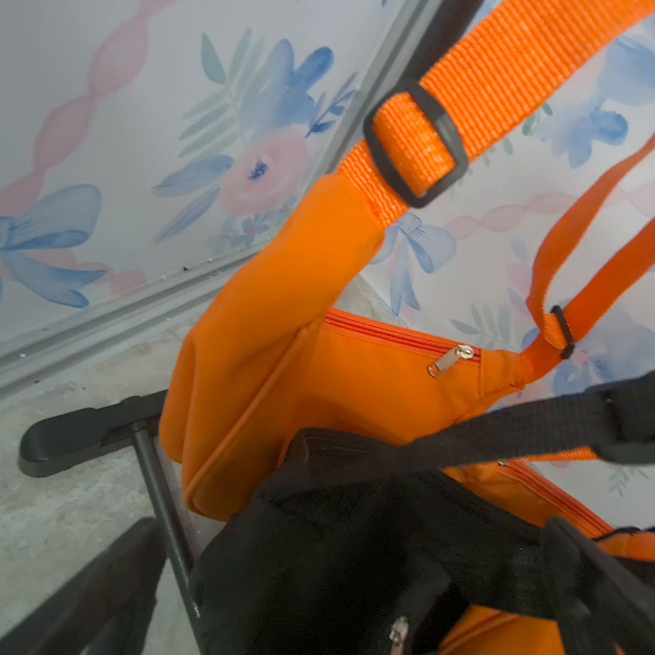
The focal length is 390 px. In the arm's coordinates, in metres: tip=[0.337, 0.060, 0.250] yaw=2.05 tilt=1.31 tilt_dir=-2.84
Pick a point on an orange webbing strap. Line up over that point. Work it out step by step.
Orange webbing strap: pixel (548, 27)
Going straight down, the gripper lands at: (146, 654)
Offset right in the picture ≈ -0.008 m (measured in the arm's xy plane; from this camera angle, the point appears right of the landing spot)
Offset up in the picture ≈ 0.066 m
Picture right, in the arm's axes = (cos(yaw), sin(yaw)) = (cos(2.05), sin(2.05)) = (-0.461, 0.887)
Picture up, in the arm's axes = (-sin(yaw), cos(yaw)) = (-0.887, -0.461)
Move = offset right · picture right + offset up · picture up = -0.008 · (-0.461, 0.887) + 0.066 · (-0.887, -0.461) = (-0.055, -0.038) m
New position = tip + move = (0.337, 0.060) + (-0.055, -0.038) = (0.282, 0.022) m
Distance to move = √((-0.055)² + (-0.038)²) = 0.067 m
Lined up before moving (within 0.02 m)? 0.067 ≥ 0.02, so no
